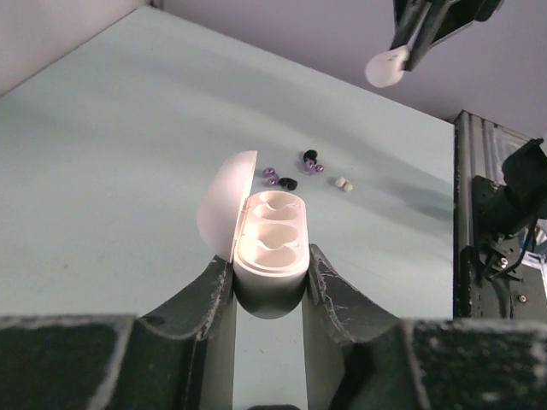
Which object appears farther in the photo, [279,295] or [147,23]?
[147,23]

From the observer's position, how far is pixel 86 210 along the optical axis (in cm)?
45.5

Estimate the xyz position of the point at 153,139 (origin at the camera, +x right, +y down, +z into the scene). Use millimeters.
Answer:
(-179, -98, 551)

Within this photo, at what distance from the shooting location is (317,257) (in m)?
0.125

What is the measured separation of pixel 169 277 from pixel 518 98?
75.6cm

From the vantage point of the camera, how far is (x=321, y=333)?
77mm

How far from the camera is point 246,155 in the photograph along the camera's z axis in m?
0.138

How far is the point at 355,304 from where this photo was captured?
8.5 cm

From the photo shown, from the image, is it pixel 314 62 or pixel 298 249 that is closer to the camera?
pixel 298 249

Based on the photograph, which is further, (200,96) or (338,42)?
(338,42)

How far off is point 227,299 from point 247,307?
25mm

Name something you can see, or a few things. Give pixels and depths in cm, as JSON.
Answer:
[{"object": "open white charging case", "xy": [273, 248], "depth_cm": 11.8}]

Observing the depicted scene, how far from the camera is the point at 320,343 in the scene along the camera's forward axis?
0.077 meters

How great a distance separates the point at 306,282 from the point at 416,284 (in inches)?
16.77

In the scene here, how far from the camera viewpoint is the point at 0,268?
0.390 metres

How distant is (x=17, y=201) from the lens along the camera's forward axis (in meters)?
0.443

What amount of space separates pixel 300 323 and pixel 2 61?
55.0 cm

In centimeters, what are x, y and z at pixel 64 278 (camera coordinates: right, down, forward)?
(-22.5, 8.0, 39.7)
